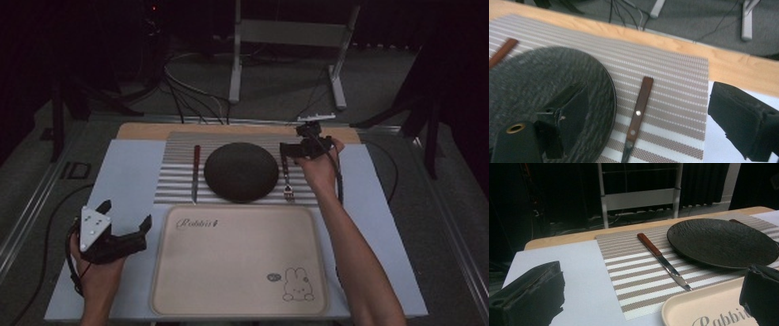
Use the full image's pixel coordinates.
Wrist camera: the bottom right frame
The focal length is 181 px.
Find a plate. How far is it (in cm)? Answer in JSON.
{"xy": [720, 241], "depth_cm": 38.3}
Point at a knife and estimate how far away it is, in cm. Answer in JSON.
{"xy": [664, 261], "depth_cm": 33.1}
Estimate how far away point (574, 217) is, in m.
1.702
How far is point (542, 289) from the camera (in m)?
0.073
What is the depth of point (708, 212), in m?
2.302
